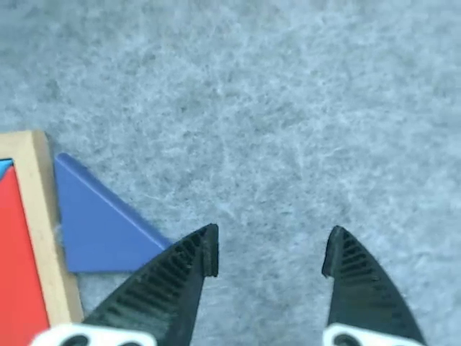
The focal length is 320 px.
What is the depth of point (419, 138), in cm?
12.5
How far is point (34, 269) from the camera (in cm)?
13.0
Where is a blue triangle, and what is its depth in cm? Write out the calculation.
Position in the image: (94, 224)
Opposite edges: (65, 256), (116, 196)
Size in pixels = sqrt((116 - 65)^2 + (256 - 196)^2) = 79 px
Physical size ≈ 3.0 cm
Depth = focal length * physical size / size in pixels = 320 * 3.0 / 79 = 12.2 cm
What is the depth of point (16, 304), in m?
0.13
